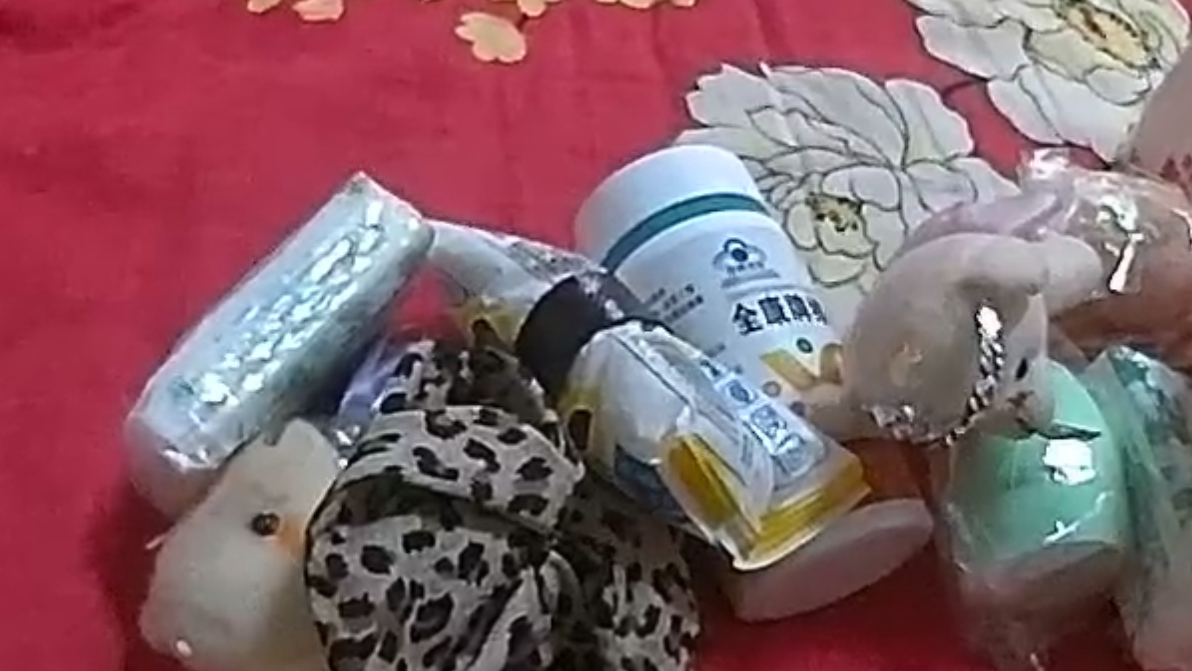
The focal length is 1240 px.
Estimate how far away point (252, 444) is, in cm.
23.6
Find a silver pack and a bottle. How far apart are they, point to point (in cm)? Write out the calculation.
Silver pack: pixel (274, 338), depth ≈ 24.0 cm
Bottle: pixel (733, 328), depth ≈ 27.2 cm
Difference across the image ≈ 9.5 cm
Depth difference = 27.2 - 24.0 = 3.2 cm
Straight-line distance = √(difference across the image² + depth difference²) = √(9.5² + 3.2²) = 10.0 cm
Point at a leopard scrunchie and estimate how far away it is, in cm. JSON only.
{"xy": [474, 578], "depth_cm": 21.4}
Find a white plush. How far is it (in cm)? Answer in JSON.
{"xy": [234, 558], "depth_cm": 22.5}
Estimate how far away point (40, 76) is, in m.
0.34
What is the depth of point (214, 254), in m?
0.31
